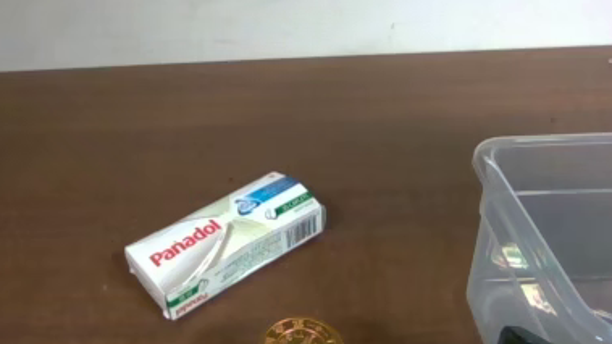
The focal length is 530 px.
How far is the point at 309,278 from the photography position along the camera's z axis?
1.094 ft

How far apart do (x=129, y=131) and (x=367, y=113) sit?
0.226 metres

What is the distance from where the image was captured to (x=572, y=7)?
621 mm

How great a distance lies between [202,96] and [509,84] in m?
0.316

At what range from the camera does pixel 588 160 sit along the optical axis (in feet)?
0.938

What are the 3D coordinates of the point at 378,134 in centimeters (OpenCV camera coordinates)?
(6.3, -3.3, 48.0)

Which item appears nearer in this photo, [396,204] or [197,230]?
[197,230]

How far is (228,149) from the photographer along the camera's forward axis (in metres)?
0.458

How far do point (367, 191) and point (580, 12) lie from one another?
39.0 cm

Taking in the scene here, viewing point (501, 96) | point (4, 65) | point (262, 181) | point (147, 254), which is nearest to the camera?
point (147, 254)

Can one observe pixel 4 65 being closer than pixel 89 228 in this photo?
No

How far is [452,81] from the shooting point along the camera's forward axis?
0.569 metres

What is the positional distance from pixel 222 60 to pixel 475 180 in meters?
0.331

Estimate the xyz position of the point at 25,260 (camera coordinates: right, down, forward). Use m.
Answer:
(-0.192, 0.061, 0.338)

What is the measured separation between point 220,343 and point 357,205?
153 millimetres

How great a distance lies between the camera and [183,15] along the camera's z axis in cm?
58.2

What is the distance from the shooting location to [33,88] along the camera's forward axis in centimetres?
56.1

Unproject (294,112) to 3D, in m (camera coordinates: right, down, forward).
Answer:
(-0.012, -0.058, 0.515)

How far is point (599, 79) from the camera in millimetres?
575

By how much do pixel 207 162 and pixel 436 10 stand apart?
334 mm

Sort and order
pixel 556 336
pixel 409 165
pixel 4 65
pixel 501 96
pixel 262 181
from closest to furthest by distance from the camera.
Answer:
pixel 556 336
pixel 262 181
pixel 409 165
pixel 501 96
pixel 4 65

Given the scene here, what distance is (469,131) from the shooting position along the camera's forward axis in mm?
484

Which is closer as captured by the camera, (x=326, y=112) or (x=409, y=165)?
(x=409, y=165)
